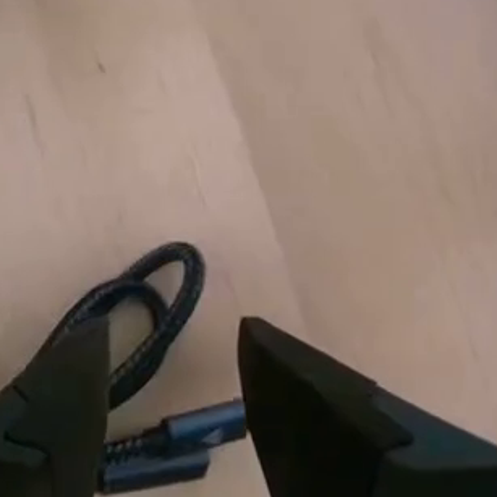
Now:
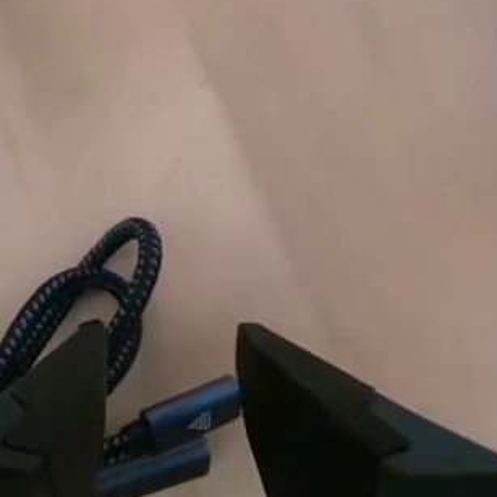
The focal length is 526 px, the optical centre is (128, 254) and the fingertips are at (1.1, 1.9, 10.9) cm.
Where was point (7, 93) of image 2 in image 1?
[34, 70]
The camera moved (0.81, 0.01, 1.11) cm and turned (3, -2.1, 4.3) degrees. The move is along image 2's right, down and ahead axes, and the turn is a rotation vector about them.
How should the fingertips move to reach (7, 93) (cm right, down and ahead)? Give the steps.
Same point in image 1: (34, 70)
Lens distortion: small
Corrected for the turn = (34, 70) rotated by (-3, 2.1, -4.3) degrees = (43, 108)
Disparity in x = 43 - 7 = 36 px
Pixels from centre = 43 - 128 = -85 px
Depth = (focal length · move right - pixels from centre · move ahead) / disparity = (526 · 0.81 - (-85) · 1.11) / 36 = (426.06 - (-94.35)) / 36 = 520.41 / 36 = 14.5 cm
Right of the camera = (x - centre x) · depth / focal length = (7 - 128) · 14.5 / 526 = -3.3 cm
Down from the camera = (y - centre y) · depth / focal length = (93 - 254) · 14.5 / 526 = -4.4 cm
From the fingertips = (right, down, depth) - fingertips = (-3.3, -4.4, 14.5) - (1.1, 1.9, 10.9) = (-4.4, -6.3, 3.6) cm
Between the fingers? no
